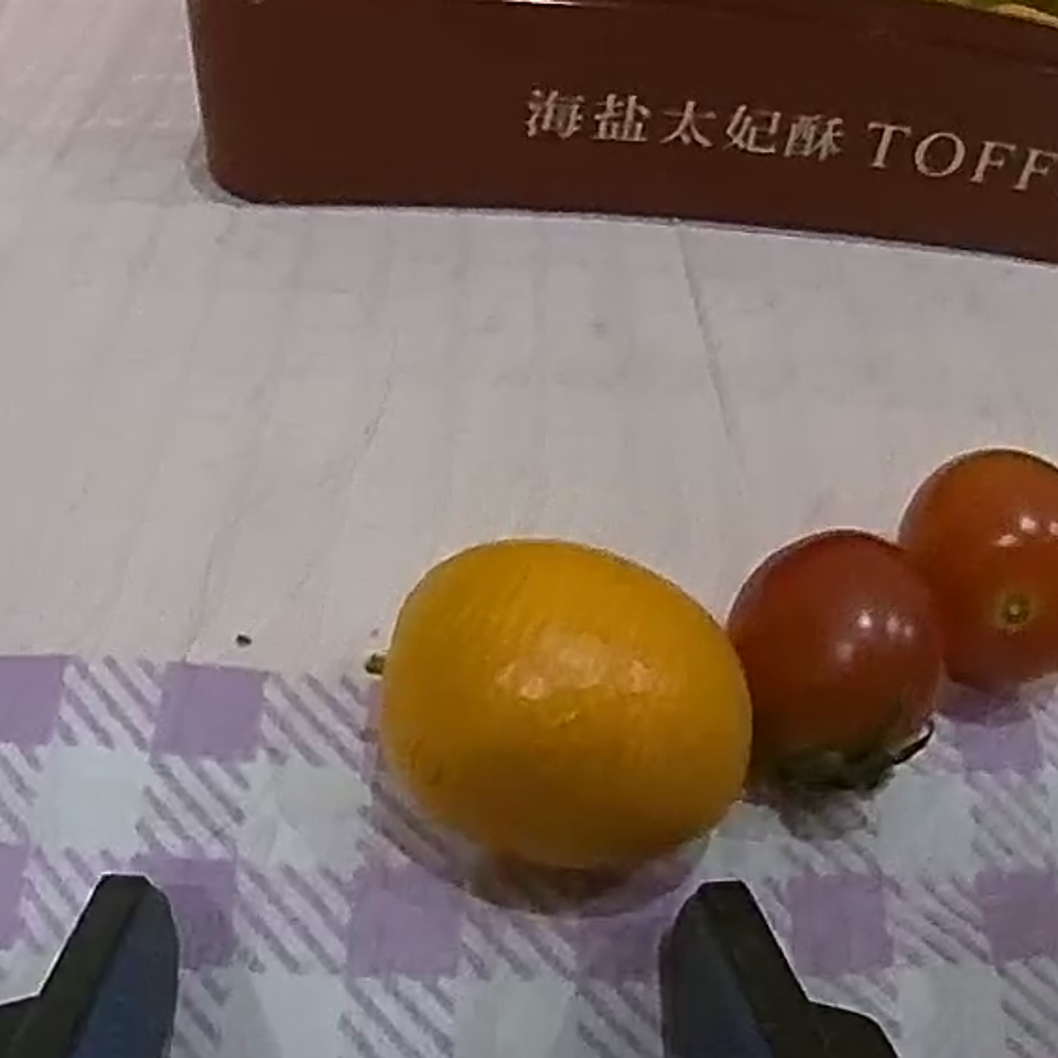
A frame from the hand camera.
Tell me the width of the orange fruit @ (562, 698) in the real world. around 3.8 cm
